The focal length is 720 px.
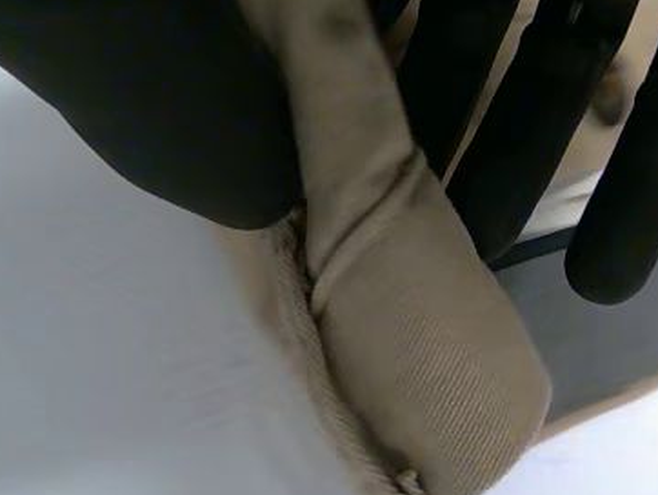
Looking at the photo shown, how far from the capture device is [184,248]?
0.497 ft

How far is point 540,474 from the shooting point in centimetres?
16.6

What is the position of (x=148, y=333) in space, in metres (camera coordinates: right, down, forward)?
(-0.036, 0.018, 0.147)

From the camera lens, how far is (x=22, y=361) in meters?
0.143

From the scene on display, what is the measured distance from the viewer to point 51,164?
0.147 meters

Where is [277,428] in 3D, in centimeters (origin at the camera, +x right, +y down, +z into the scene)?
(-1.1, 3.8, 15.2)

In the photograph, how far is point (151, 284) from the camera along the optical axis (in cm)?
14.9

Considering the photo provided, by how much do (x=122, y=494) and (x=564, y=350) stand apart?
0.354ft

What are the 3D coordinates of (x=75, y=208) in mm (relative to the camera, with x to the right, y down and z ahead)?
(-50, -8, 147)

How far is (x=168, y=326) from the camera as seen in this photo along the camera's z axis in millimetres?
149

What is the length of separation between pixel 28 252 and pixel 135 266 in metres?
0.020

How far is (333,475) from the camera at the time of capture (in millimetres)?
152

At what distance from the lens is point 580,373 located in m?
0.175

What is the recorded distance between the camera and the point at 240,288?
152 millimetres
